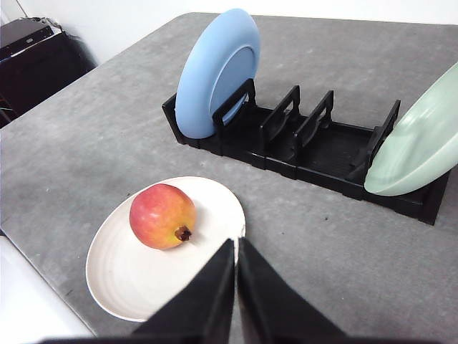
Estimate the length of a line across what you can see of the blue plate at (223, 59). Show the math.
Physical size ≈ 18.0 cm
Opposite edges: (178, 125), (253, 20)
Size in the image = sqrt((253 - 178)^2 + (125 - 20)^2) = 129 px
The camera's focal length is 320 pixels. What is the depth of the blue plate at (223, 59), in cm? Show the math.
Depth = focal length * physical size / size in the image = 320 * 18.0 / 129 = 44.7 cm
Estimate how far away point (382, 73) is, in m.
0.576
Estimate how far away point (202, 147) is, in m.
0.540
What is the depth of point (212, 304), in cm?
7.7
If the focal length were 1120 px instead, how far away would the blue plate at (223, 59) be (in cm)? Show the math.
Depth = focal length * physical size / size in the image = 1120 * 18.0 / 129 = 156.3 cm
